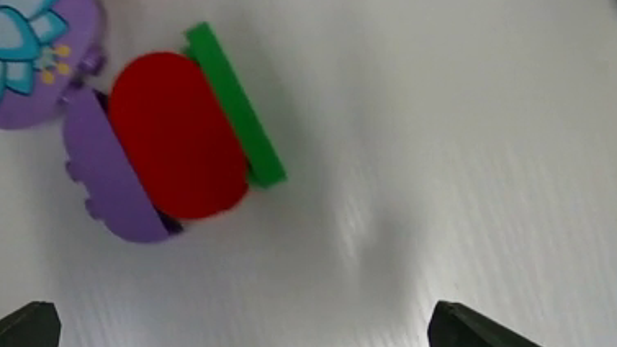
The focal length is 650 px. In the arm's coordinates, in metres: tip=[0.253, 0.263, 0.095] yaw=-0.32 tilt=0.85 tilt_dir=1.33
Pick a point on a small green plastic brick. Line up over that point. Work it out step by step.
Small green plastic brick: at (203, 46)
Spot straight below the gripper: (269, 276)
Error right in the picture ≈ -0.021 m
Error up in the picture ≈ 0.085 m
Picture right, in the arm's axes = (cos(yaw), sin(yaw)) = (cos(-0.32), sin(-0.32)) = (0.949, -0.315)
Picture up, in the arm's axes = (-sin(yaw), cos(yaw)) = (0.315, 0.949)
Move = error right * picture right + error up * picture up = -0.021 * (0.949, -0.315) + 0.085 * (0.315, 0.949) = (0.007, 0.087) m
Goal = tip + move = (0.253, 0.263) + (0.007, 0.087) = (0.260, 0.350) m
Length of the move = sqrt(0.007^2 + 0.087^2) = 0.087 m
Lined up before the move (within 0.02 m)? 0.087 >= 0.02, so no
